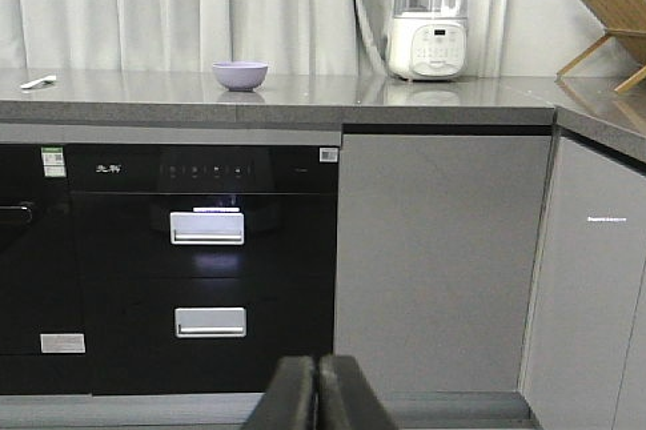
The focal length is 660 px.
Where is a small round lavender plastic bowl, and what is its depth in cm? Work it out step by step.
Position in the image: (237, 75)
Opposite edges: (215, 76), (264, 76)
Size in pixels = 264 − 215 = 49 px
Real size ≈ 11.4 cm
Depth = focal length × real size / size in pixels = 660 × 11.4 / 49 = 153.6 cm
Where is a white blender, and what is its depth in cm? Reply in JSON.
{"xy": [428, 37], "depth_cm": 175.3}
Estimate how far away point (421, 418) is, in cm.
169.3
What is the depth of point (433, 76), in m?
1.792
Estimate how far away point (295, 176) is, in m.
1.447
